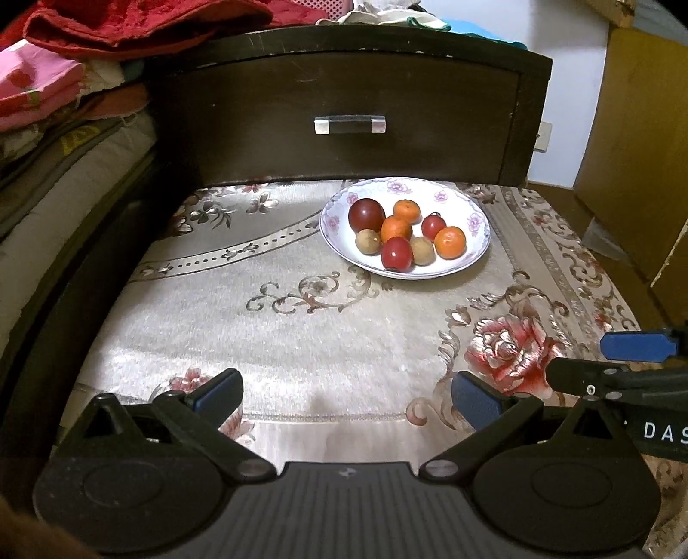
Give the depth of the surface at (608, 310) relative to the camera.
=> Approx. 26.6 cm
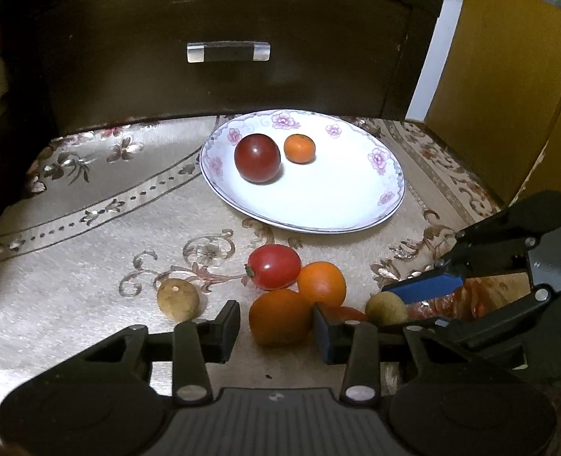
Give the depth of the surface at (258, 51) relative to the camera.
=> Approx. 26.9 cm
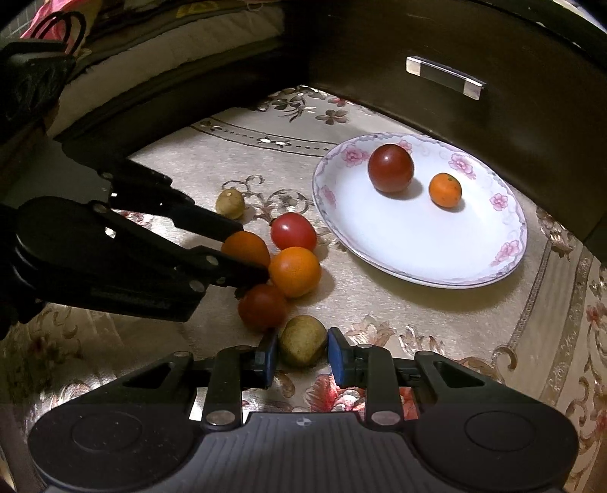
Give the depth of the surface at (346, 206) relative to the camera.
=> Approx. 22.3 cm
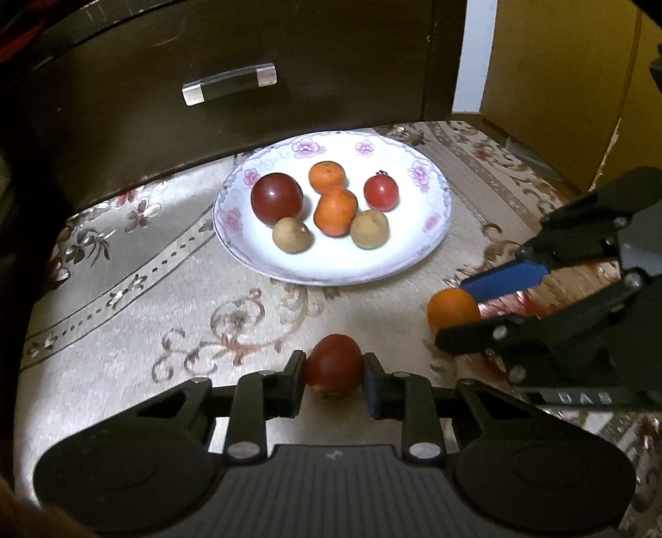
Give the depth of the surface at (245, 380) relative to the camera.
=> Approx. 10.1 cm
